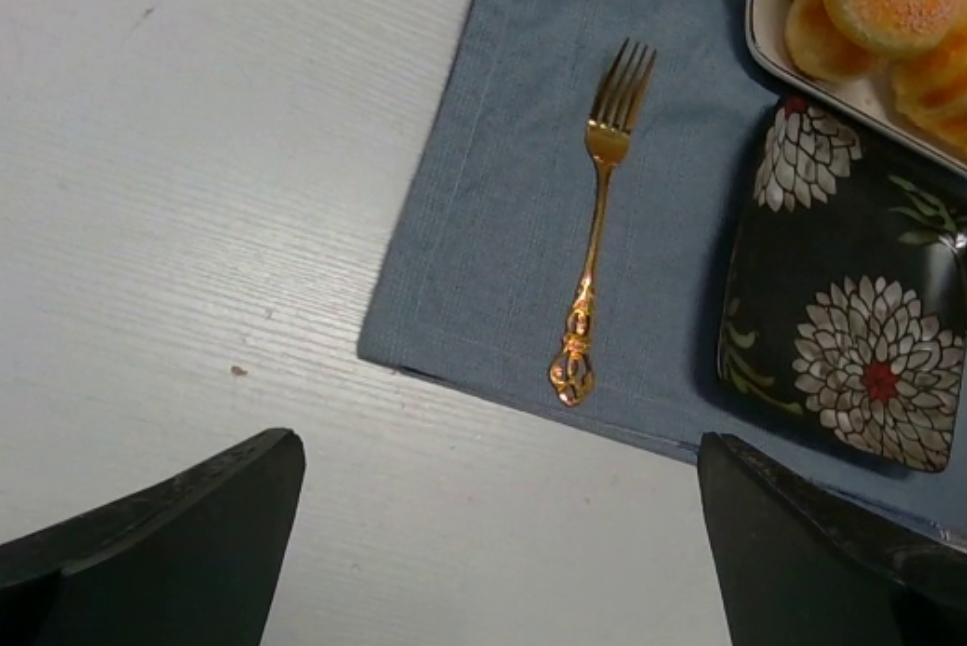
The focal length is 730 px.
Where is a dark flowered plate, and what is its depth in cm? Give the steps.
Position in the image: (854, 270)
Endpoints: (825, 445), (875, 134)
Span in pixels = sqrt((875 - 825)^2 + (445 - 134)^2) = 315 px
True span ≈ 20.2 cm
Depth = focal length * true span / span in pixels = 730 * 20.2 / 315 = 46.8 cm
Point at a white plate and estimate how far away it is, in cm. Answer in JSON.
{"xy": [865, 99], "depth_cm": 48.0}
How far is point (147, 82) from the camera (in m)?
0.32
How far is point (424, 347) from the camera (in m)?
0.36
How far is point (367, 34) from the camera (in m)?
0.36
